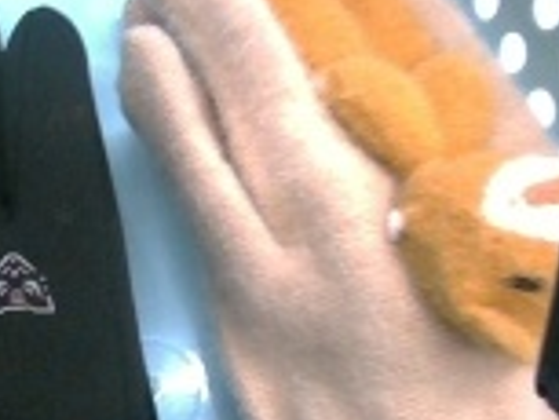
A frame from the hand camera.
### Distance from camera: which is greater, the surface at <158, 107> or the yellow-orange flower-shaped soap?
I don't see any yellow-orange flower-shaped soap in this image.

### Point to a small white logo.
<16, 290>

